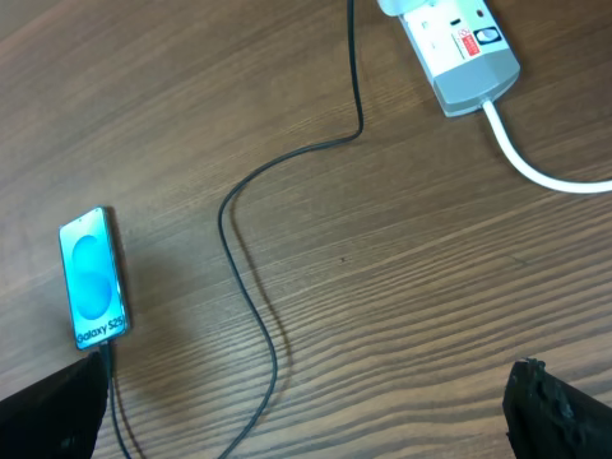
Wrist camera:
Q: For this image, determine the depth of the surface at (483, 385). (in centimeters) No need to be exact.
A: Estimated at 31 centimeters.
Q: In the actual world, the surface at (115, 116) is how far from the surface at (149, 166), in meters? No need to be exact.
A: 0.09 meters or so.
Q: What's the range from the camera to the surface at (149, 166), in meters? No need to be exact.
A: Around 0.46 meters.
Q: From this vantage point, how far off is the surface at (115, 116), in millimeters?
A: Its depth is about 493 millimeters.
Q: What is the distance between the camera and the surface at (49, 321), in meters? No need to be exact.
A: Maybe 0.46 meters.
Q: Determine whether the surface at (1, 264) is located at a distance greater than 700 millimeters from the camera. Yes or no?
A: No
